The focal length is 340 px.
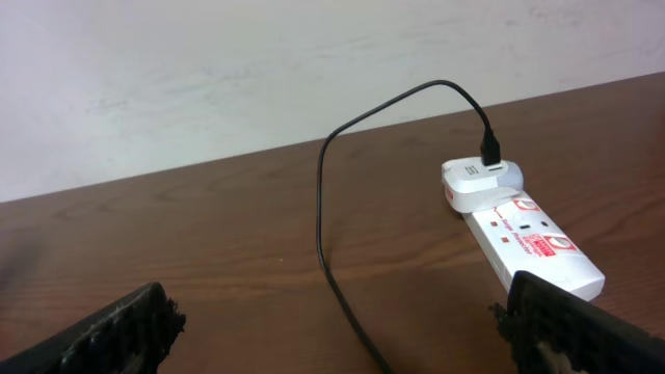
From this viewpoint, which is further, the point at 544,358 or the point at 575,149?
the point at 575,149

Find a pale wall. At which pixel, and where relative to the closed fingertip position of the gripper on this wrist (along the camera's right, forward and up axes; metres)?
[260, 62], offset (-0.114, 0.462, 0.238)

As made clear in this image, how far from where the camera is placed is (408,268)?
31.4 centimetres

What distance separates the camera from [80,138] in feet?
2.041

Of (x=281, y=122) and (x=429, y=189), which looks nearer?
(x=429, y=189)

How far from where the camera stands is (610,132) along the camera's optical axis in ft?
1.407

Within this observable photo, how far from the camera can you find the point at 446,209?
37.3 cm

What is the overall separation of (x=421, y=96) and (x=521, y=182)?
1.013 ft

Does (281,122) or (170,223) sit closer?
(170,223)

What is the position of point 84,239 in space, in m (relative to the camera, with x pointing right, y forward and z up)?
(-0.367, 0.501, -0.081)

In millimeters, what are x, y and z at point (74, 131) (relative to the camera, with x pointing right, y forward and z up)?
(-469, 615, 99)

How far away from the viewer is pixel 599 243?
0.957 ft

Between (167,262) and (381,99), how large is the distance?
0.419 meters

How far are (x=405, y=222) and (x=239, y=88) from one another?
0.379m

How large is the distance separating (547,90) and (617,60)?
113mm

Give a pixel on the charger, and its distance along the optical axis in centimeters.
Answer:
(483, 184), 31.6 centimeters

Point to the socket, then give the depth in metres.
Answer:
(532, 241), 0.279 metres

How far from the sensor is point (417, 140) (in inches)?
20.79

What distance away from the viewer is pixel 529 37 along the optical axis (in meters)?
0.537

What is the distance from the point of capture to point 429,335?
0.254 metres
